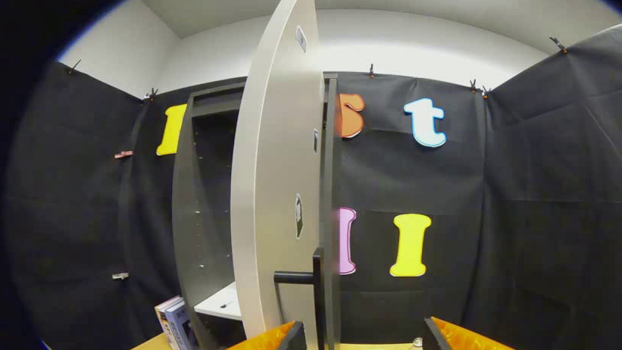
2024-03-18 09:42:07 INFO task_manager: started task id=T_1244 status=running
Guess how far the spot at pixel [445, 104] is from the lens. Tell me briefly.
The depth of the spot at pixel [445, 104] is 1077 millimetres.
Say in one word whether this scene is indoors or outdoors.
Indoors
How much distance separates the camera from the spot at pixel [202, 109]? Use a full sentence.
In this image, the depth of the spot at pixel [202, 109] is roughly 597 millimetres.
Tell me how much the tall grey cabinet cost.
The photo doesn't show what the cabinet cost, so I can't tell.
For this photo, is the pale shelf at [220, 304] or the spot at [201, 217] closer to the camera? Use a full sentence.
Comparing how far the pale shelf at [220, 304] and the spot at [201, 217] are from the camera, the nearer is the pale shelf.
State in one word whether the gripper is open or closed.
Open
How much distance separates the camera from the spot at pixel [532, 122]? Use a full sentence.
In camera coordinates, the spot at pixel [532, 122] has a depth of 675 millimetres.
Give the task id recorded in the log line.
T_1244
